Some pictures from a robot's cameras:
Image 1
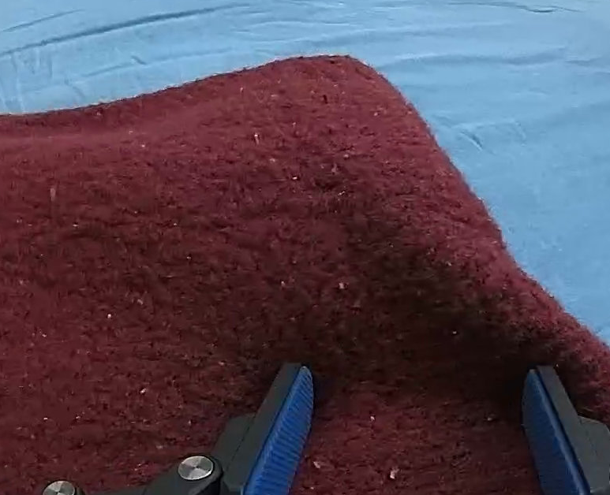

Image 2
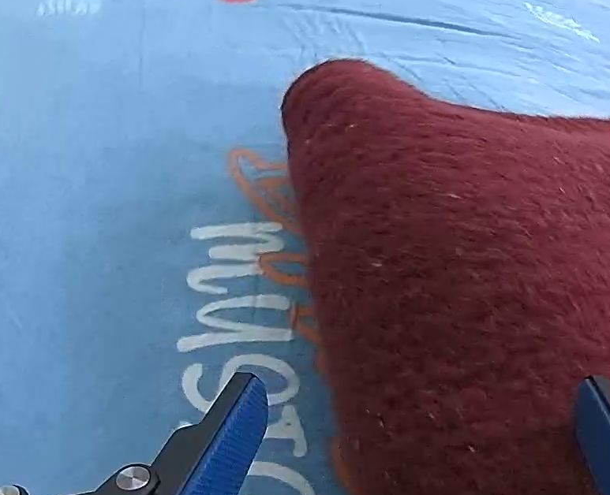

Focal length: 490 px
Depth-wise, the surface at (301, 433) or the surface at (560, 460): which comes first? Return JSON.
{"result": "surface at (560, 460)"}
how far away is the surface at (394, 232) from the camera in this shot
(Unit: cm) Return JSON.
{"result_cm": 14.5}
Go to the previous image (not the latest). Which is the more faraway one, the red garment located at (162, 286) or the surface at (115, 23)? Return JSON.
{"result": "surface at (115, 23)"}
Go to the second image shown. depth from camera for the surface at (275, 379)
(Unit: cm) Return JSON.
{"result_cm": 17.6}
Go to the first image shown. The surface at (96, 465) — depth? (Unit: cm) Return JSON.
{"result_cm": 11.2}
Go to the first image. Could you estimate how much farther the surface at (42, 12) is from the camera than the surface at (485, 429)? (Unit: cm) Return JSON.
{"result_cm": 29.6}
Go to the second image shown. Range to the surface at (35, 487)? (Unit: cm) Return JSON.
{"result_cm": 14.0}
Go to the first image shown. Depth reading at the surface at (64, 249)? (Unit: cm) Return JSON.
{"result_cm": 15.0}
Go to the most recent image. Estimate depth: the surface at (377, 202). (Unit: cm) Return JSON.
{"result_cm": 15.4}
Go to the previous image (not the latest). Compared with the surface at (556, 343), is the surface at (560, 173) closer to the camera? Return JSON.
{"result": false}
